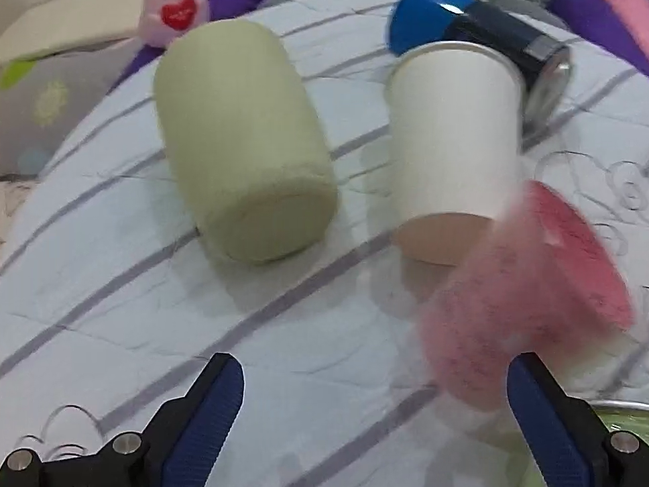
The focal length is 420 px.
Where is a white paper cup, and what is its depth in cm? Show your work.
Location: (454, 96)
Opposite edges: (391, 153), (519, 153)
Span in pixels = 519 - 391 = 128 px
Real span: about 5.5 cm
Depth = focal length * real span / span in pixels = 420 * 5.5 / 128 = 18.0 cm
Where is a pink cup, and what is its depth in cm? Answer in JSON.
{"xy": [540, 286], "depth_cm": 10.3}
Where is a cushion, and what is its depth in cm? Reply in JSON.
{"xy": [29, 117], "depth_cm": 68.8}
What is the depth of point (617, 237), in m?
0.20
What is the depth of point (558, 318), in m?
0.10
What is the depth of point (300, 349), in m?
0.17
